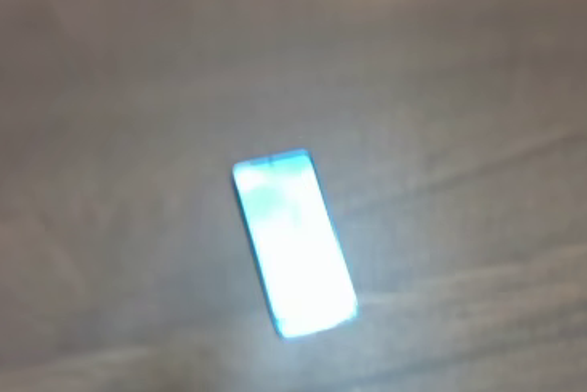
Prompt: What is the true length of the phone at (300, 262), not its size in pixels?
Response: Looks like 16.4cm.

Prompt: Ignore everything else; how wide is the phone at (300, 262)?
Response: Maybe 7.1cm.

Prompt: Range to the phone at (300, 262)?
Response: Somewhere near 45.9cm.

